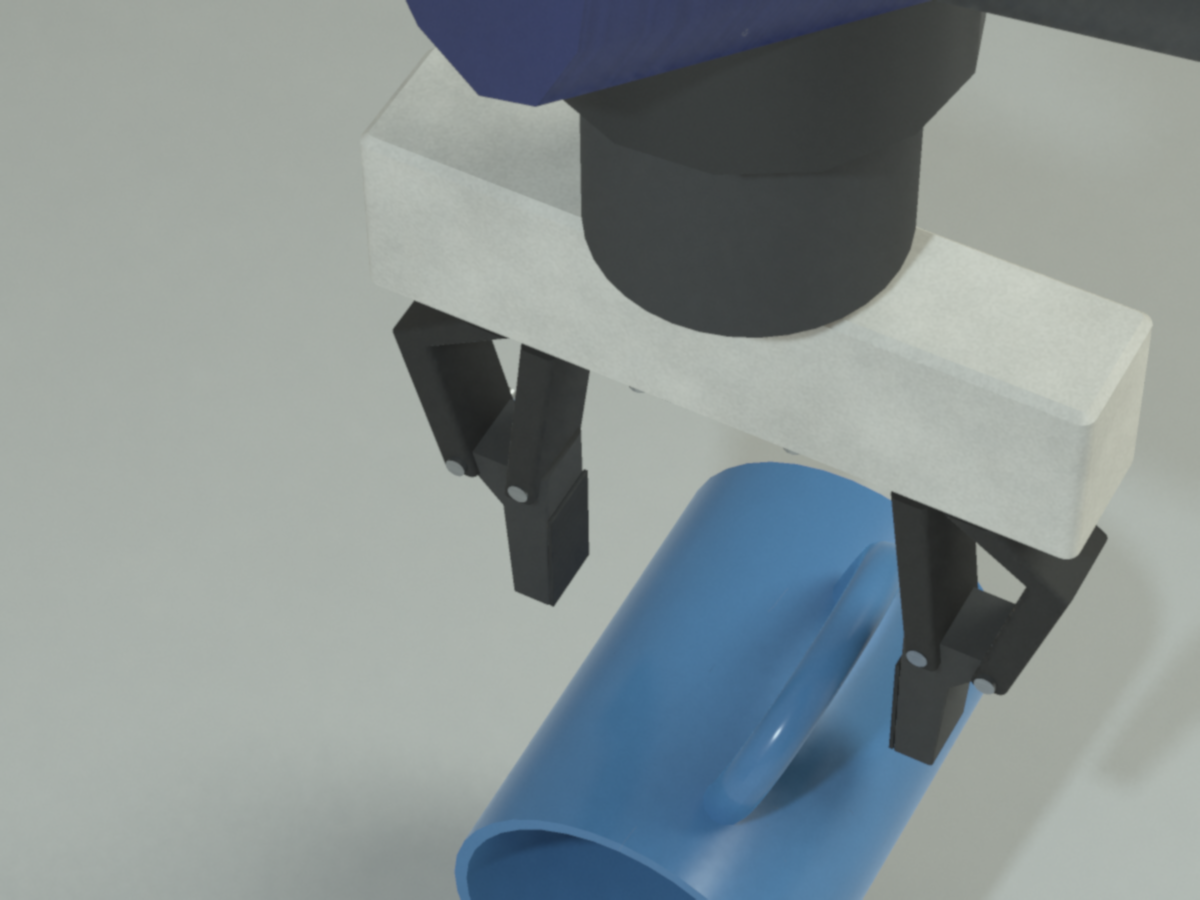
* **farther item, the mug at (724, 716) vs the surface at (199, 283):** surface at (199, 283)
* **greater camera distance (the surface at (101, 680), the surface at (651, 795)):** surface at (101, 680)
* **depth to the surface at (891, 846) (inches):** 36.3
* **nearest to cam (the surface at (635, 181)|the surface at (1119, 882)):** surface at (635, 181)
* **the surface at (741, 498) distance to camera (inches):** 36.8
